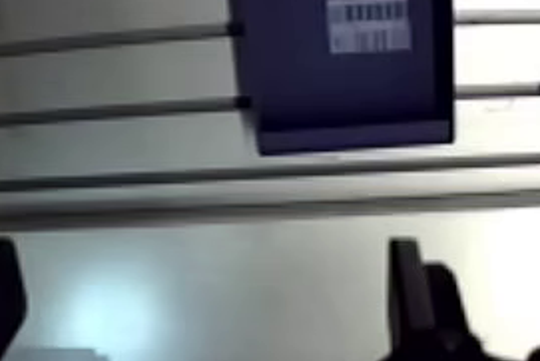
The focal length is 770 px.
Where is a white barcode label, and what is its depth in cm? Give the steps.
Pixel: (365, 18)
Edges: (327, 26), (409, 22)
Size in pixels = √((409 - 327)² + (26 - 22)²) = 82 px
Physical size ≈ 5.1 cm
Depth = focal length × physical size / size in pixels = 770 × 5.1 / 82 = 47.9 cm
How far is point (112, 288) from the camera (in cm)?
53.9
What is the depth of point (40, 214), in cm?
52.5
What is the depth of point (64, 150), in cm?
50.9
